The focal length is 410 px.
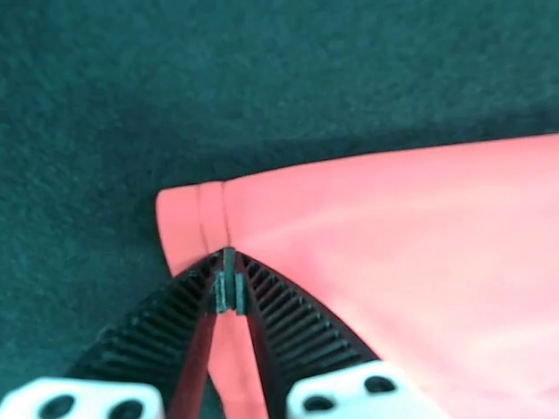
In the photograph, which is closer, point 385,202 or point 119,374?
point 119,374

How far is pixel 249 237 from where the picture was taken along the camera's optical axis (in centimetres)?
13.0

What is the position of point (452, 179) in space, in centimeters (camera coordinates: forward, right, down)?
(13.3, 5.5, -1.0)

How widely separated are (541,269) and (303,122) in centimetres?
10.0

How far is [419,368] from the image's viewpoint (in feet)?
0.539

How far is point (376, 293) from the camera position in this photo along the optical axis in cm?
14.6

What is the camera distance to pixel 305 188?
0.128m

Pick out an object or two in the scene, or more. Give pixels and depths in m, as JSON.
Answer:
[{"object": "red shirt", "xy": [421, 237], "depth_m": 0.140}]

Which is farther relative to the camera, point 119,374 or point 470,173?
point 470,173

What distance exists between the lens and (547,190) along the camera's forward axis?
13.6cm

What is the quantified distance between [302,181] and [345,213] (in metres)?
0.018

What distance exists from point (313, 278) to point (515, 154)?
0.076 m

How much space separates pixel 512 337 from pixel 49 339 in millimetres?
175

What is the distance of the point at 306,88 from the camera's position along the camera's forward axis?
12.2 cm

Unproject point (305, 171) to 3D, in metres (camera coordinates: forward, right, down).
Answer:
(0.128, 0.008, -0.012)

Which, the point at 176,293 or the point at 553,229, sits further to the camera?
the point at 553,229

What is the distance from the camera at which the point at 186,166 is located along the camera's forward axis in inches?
5.08

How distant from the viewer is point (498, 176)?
0.133 m
